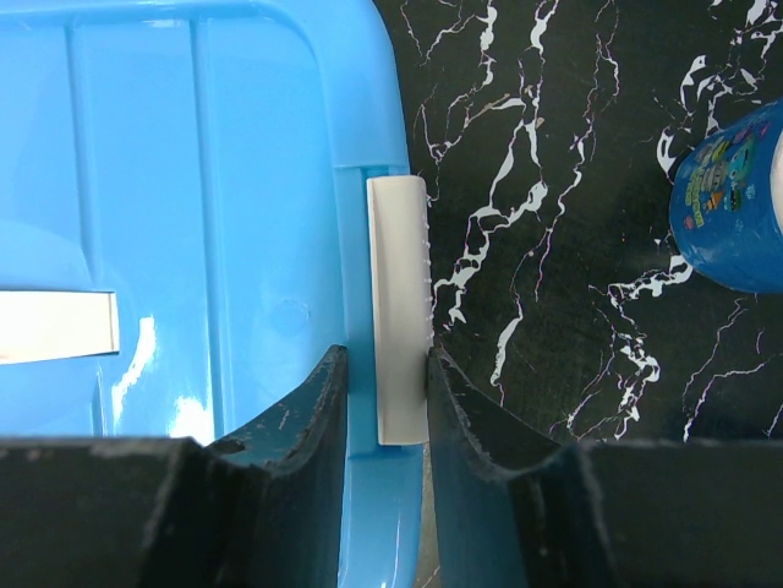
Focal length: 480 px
**Check whether the end effector's approach axis comes within 0.032 m of the blue lid. Yes or no?**
No.

**If the hand keeps moving straight where it points, how far until the fingertips are level with the blue lid? Reply in plain English.**
Something like 0.05 m.

